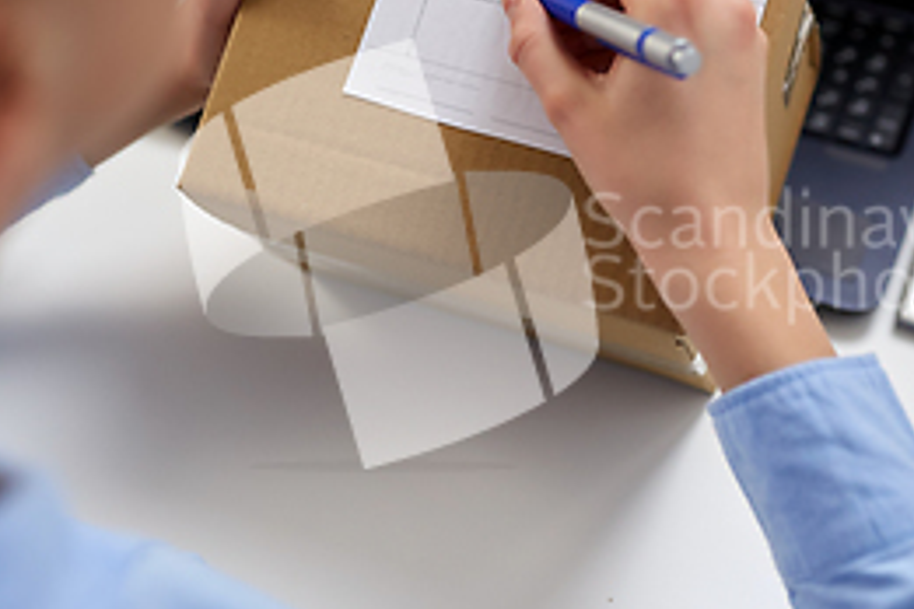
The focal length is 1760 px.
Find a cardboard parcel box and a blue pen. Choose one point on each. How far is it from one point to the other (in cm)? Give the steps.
Cardboard parcel box: pixel (418, 162), depth: about 77.1 cm
Blue pen: pixel (618, 29), depth: about 72.7 cm
Gap in the image plane: about 10.1 cm
Depth gap = 77.1 - 72.7 = 4.4 cm
Distance = sqrt(gap in the image plane^2 + depth gap^2) = sqrt(10.1^2 + 4.4^2) = 11.0 cm
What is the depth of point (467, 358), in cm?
84.8
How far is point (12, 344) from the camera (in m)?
0.856
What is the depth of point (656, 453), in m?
0.816
